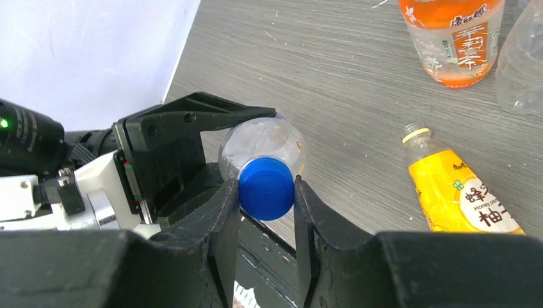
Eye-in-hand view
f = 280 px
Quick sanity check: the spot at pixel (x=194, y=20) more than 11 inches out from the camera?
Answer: yes
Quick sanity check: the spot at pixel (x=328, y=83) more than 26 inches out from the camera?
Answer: no
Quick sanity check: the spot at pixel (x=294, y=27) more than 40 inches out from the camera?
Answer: no
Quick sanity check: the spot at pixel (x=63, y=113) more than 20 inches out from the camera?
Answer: yes
